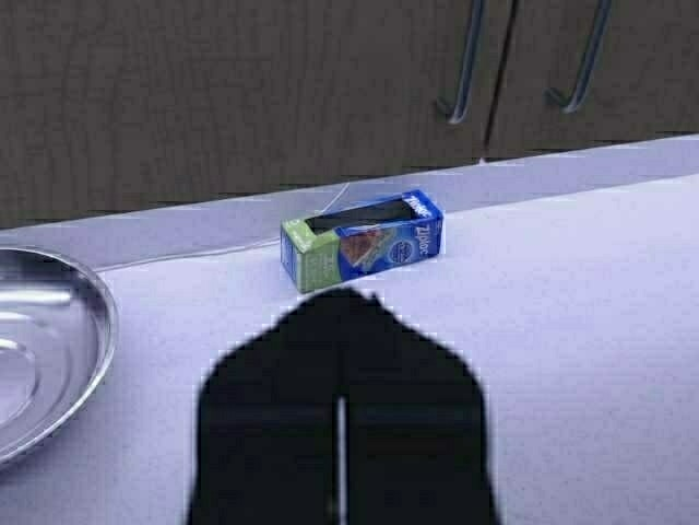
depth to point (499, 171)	86.3 cm
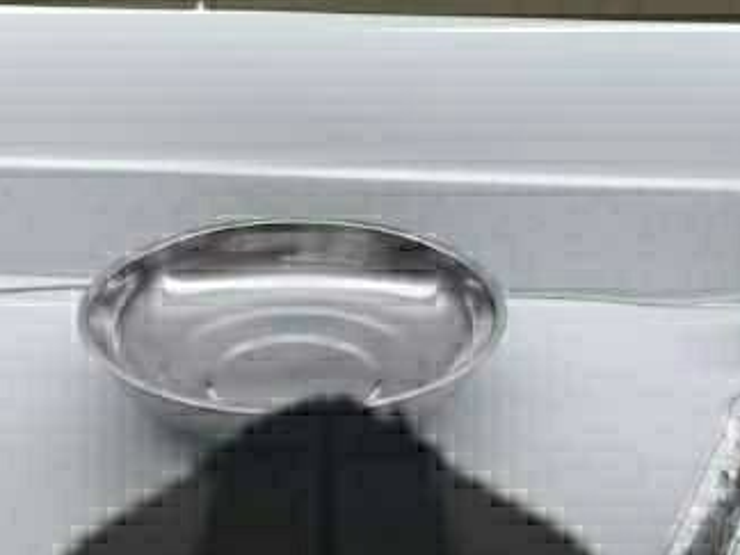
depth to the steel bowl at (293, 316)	104.2 cm
